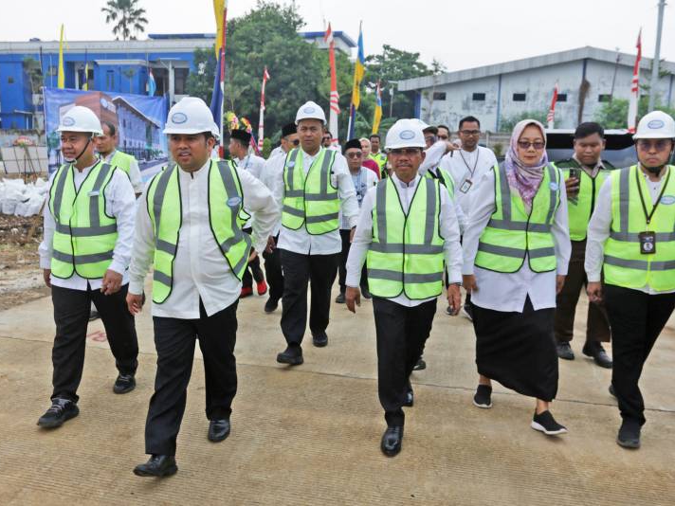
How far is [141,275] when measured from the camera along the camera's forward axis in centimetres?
318

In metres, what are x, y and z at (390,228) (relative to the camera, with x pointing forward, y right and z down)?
(3.37, 0.31, -0.14)

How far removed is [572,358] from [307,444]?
2648mm

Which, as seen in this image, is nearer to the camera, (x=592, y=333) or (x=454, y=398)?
(x=454, y=398)

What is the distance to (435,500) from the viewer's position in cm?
279

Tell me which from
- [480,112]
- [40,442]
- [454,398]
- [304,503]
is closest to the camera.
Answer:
[304,503]

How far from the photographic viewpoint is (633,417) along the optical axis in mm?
3380

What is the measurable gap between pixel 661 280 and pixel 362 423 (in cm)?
196

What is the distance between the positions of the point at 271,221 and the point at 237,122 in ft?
29.9

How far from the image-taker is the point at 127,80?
43129mm

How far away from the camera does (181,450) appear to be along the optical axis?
10.7 feet

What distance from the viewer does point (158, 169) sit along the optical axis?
37.4 feet

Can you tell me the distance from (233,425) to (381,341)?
1.07 metres

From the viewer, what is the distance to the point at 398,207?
11.1ft

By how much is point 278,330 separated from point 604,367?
289cm

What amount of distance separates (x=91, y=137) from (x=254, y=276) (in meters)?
3.41

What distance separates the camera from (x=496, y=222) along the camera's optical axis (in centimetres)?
354

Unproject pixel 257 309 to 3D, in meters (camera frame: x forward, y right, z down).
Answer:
(6.39, -0.88, 0.62)

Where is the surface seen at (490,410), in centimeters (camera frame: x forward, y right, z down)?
(383, 101, 104)

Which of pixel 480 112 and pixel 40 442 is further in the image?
pixel 480 112

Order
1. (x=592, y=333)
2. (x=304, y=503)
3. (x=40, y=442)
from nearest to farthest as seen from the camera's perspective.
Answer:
1. (x=304, y=503)
2. (x=40, y=442)
3. (x=592, y=333)

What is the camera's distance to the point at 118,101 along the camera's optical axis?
33.2 feet
